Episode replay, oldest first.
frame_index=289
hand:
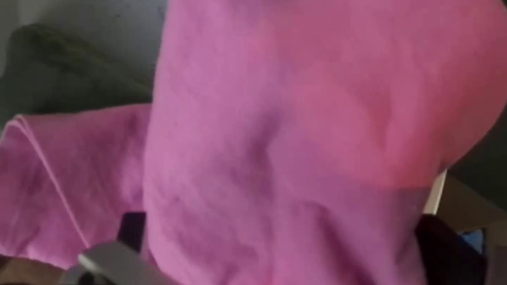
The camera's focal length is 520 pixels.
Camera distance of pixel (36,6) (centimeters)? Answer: 21.4
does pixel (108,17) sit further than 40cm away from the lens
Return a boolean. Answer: false
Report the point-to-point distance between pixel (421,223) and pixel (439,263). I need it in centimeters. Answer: 1.3
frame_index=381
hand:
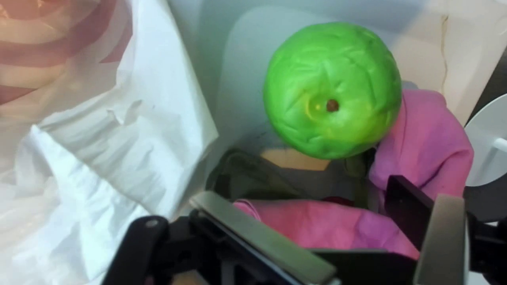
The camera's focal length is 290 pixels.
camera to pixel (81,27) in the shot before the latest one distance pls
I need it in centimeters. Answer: 22.4
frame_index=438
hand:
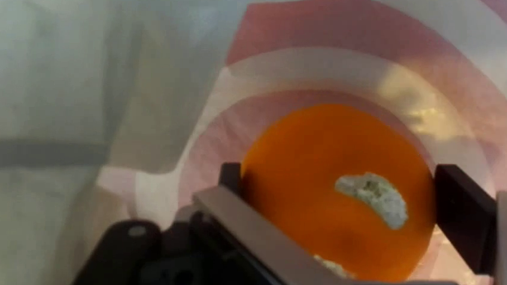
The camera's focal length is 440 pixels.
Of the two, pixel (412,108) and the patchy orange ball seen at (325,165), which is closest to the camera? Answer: patchy orange ball seen at (325,165)
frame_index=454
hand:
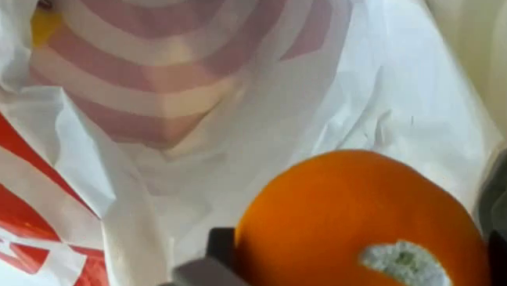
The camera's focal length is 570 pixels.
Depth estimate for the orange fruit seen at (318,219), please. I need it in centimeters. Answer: 13.9
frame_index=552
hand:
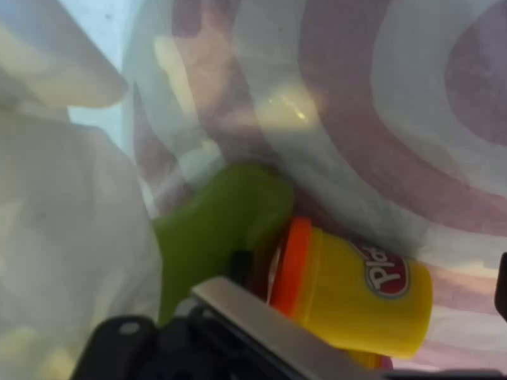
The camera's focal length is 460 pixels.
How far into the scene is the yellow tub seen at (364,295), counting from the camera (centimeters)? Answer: 16.1
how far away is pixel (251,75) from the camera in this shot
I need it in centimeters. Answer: 16.1
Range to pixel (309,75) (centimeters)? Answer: 15.5
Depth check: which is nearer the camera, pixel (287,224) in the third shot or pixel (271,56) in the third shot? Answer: pixel (287,224) in the third shot
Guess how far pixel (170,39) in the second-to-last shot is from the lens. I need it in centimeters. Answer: 43.2
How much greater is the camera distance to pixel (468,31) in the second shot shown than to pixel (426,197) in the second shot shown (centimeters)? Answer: 9.2
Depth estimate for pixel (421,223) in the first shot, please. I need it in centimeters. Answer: 16.0
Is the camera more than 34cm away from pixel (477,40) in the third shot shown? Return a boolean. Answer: false
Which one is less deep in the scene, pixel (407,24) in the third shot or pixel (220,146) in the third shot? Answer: pixel (407,24) in the third shot
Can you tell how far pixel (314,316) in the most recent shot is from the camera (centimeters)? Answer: 15.8
